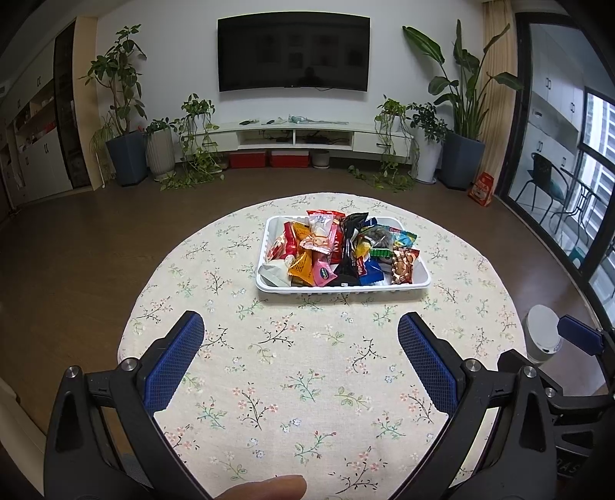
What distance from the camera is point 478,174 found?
177.8 cm

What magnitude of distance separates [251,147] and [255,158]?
12.1 centimetres

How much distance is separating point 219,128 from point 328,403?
208.0 centimetres

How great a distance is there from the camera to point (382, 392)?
0.23 m

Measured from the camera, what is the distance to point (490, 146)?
1.60 metres

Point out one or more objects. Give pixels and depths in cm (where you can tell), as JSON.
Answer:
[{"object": "TV", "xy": [293, 53], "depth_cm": 153.2}, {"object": "low white console", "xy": [296, 137], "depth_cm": 192.2}, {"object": "white tray", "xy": [421, 279], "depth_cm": 34.9}, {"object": "glass door", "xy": [568, 162]}, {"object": "floral cloth", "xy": [307, 377], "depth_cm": 25.2}]

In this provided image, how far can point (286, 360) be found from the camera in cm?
26.9

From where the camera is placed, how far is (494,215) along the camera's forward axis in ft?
5.07

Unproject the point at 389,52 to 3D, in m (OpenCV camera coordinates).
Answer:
(0.798, -1.724, 1.463)

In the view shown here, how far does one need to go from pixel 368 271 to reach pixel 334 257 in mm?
58

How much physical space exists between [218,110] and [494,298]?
7.705 ft

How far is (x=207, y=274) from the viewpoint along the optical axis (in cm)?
37.8

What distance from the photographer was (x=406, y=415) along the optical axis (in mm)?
203

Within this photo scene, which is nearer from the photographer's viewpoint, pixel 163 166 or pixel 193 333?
pixel 193 333

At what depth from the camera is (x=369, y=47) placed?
144.8 centimetres

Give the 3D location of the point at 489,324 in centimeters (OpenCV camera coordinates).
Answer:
(31.8, 13.0, 28.8)

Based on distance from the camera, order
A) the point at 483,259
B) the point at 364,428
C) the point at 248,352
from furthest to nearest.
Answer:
the point at 483,259 → the point at 248,352 → the point at 364,428

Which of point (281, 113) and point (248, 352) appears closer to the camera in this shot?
point (248, 352)
